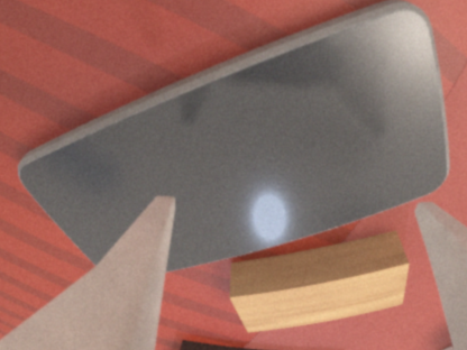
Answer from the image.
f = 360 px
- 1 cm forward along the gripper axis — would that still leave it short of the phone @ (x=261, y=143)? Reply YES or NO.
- YES
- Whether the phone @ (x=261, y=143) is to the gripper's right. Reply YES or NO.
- NO
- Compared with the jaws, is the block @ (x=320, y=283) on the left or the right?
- Easy: right.
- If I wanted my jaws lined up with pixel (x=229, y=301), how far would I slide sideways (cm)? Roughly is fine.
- 2 cm left, more or less.
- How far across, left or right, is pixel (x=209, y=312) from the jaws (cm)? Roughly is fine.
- Roughly 3 cm left for pixel (x=209, y=312).
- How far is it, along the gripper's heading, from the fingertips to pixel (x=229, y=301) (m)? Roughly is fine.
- Looks like 0.03 m.
